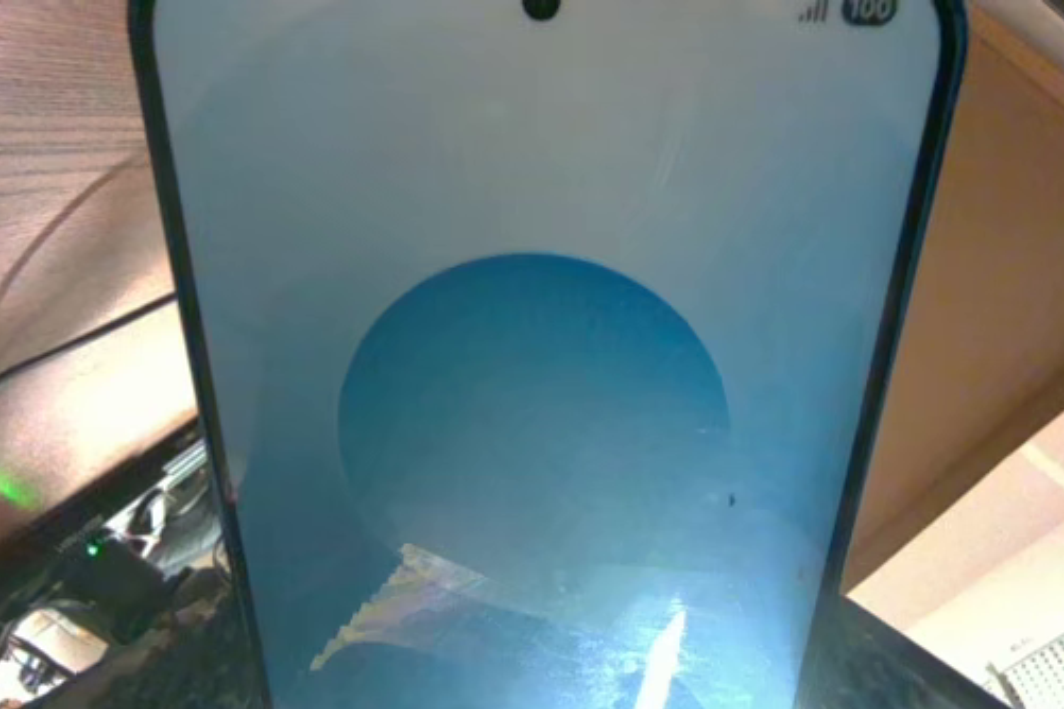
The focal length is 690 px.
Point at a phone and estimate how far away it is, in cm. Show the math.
Location: (544, 213)
Endpoints: (196, 382), (884, 382)
Apparent size = 884 - 196 = 688 px
True size ≈ 7.7 cm
Distance = focal length * true size / apparent size = 690 * 7.7 / 688 = 7.7 cm
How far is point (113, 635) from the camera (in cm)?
50.9
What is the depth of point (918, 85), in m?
0.064
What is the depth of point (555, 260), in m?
0.073
